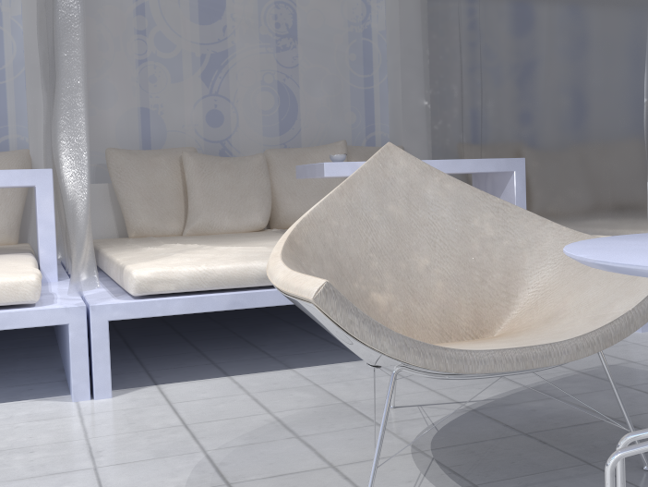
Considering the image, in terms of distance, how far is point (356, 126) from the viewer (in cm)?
524

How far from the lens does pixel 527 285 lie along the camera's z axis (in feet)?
6.85

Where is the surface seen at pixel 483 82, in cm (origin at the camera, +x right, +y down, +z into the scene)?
(87, -88, 443)

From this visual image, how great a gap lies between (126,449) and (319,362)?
104cm

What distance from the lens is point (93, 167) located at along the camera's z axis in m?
4.70

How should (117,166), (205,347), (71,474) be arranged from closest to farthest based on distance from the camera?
(71,474) → (205,347) → (117,166)

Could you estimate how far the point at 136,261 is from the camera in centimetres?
295

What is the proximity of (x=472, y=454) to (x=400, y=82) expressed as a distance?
3.53 metres

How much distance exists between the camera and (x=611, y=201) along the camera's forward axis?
355 cm

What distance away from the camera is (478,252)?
7.05 feet

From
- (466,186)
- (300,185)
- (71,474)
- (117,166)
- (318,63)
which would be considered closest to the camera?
(71,474)

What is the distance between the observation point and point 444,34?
4815 mm

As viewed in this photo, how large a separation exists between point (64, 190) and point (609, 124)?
89.2 inches

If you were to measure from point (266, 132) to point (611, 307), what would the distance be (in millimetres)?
3503

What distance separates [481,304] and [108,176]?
316cm

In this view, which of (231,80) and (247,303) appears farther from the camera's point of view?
(231,80)

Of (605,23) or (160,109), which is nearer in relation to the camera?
(605,23)

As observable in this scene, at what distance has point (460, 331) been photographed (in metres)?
2.05

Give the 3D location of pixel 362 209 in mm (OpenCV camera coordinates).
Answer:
(101, -90, 2142)

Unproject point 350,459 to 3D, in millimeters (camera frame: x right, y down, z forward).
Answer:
(62, 506, 1933)

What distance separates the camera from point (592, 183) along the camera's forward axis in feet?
12.0

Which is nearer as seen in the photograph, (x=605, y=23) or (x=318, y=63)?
(x=605, y=23)

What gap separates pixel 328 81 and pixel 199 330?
2.05 metres
